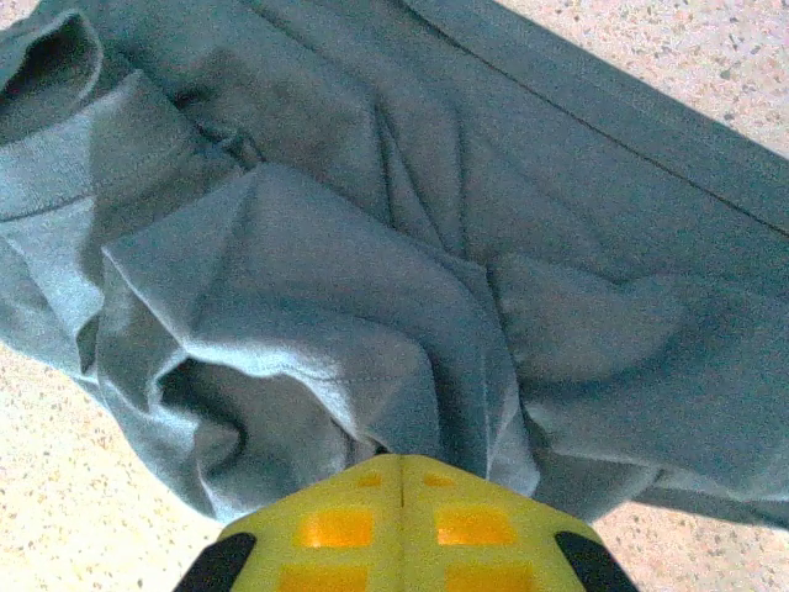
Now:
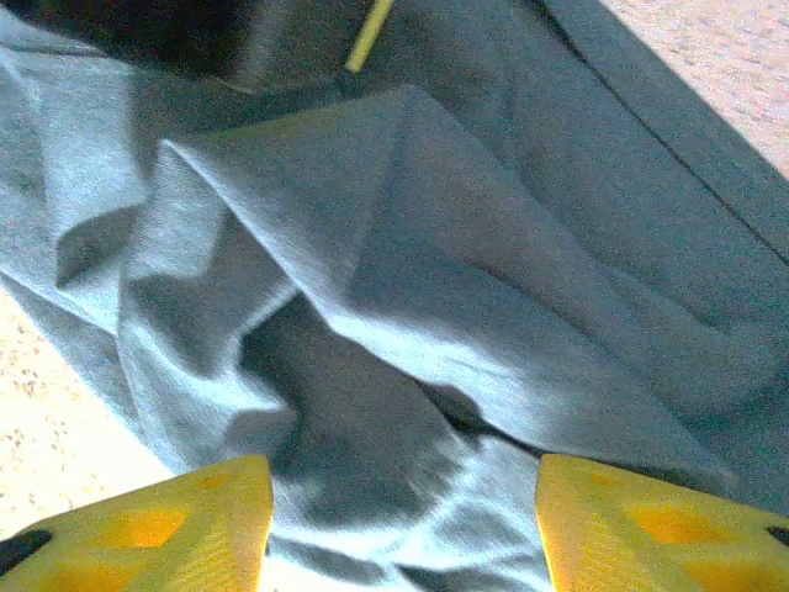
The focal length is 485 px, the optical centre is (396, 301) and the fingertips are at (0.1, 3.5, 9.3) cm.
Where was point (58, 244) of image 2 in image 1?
[76, 341]
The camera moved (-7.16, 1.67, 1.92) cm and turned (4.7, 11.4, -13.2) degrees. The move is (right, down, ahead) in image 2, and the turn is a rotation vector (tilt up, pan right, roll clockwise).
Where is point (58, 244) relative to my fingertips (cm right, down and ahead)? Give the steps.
In image 1: (76, 341)
Lens distortion: small
Corrected for the turn = (76, 341) rotated by (-4.7, -11.4, 13.2) degrees = (-93, 291)
Disparity in x = -93 - 58 = -151 px
Pixels from centre = -93 - 396 = -489 px
Depth = (focal length * move right - pixels from centre * move ahead) / disparity = (485 * (-7.16) - (-489) * 1.92) / (-151) = (-3472.6 - (-938.88)) / (-151) = -2533.72 / (-151) = 16.8 cm
Right of the camera ~ -11.9 cm
Down from the camera ~ -2.0 cm
From the fingertips = (right, down, depth) - fingertips = (-11.9, -2.0, 16.8) - (0.1, 3.5, 9.3) = (-12.0, -5.5, 7.5) cm
Between the fingers? no
